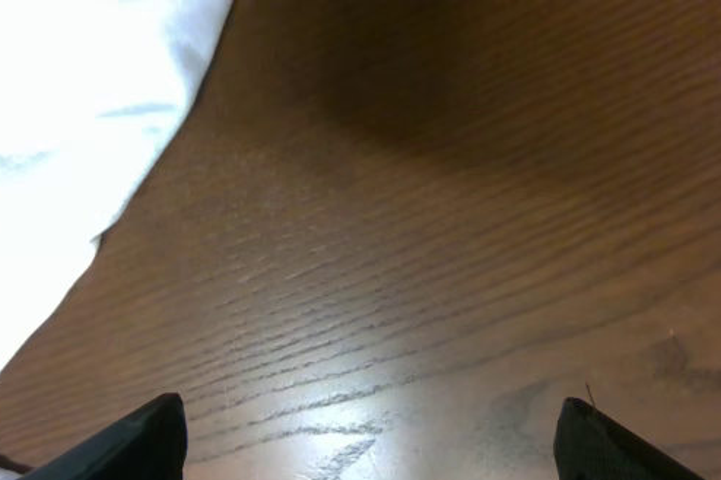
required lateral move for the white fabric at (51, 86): left
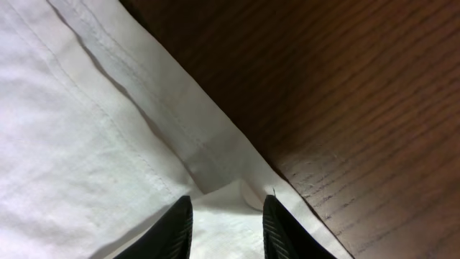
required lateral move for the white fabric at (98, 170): left
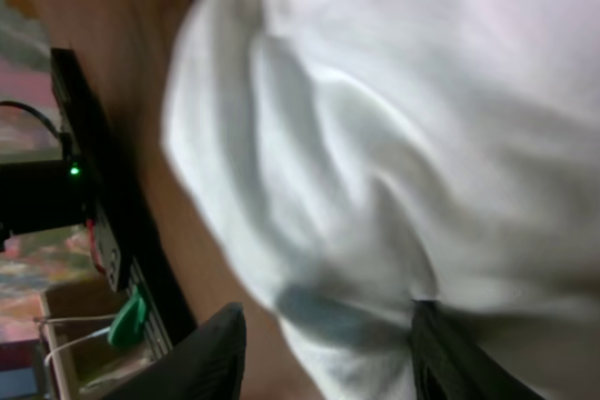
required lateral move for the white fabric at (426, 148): right
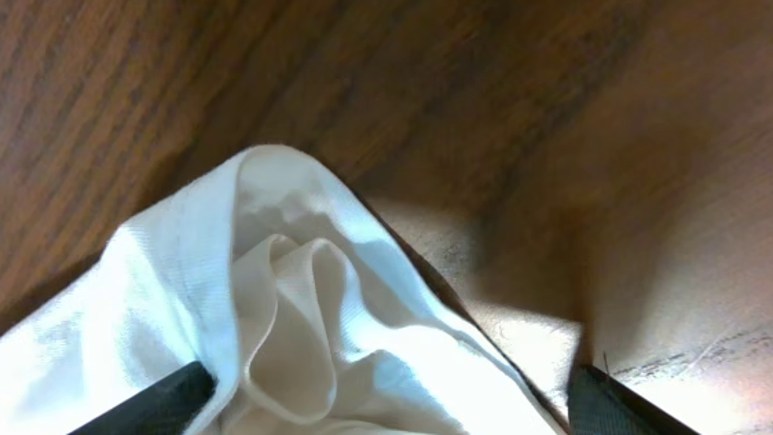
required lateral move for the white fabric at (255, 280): left
